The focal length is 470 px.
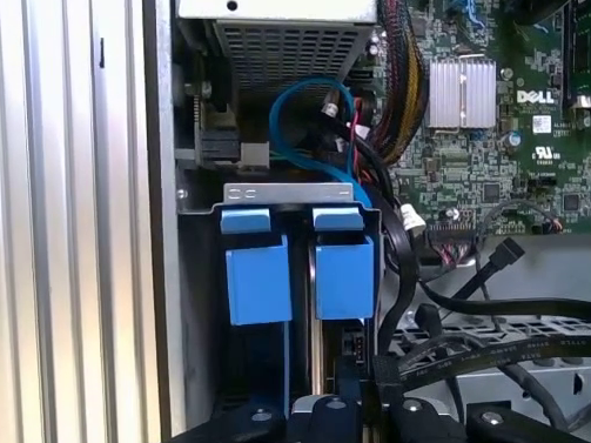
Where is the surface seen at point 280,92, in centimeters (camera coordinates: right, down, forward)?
(-0.7, -6.3, 22.8)

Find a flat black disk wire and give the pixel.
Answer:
(515, 349)

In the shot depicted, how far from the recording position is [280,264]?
159 millimetres

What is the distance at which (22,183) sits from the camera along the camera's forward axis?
304mm

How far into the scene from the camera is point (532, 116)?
11.74 inches

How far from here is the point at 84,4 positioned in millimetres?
303

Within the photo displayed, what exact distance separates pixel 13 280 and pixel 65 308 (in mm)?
36

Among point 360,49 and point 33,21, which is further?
point 33,21

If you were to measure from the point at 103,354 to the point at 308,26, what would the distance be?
0.842 feet

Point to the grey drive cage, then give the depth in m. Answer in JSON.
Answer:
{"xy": [289, 193], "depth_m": 0.159}

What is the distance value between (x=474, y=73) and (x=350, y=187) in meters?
0.178

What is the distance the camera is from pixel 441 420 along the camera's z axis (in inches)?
4.26

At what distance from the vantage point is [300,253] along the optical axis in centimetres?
16.7

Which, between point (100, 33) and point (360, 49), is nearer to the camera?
point (360, 49)

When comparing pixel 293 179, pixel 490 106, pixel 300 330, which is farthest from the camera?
pixel 490 106

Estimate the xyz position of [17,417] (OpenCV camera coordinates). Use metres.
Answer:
(-0.182, 0.128, 0.311)

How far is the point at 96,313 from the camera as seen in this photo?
31.0cm

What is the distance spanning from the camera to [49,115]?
30.4cm
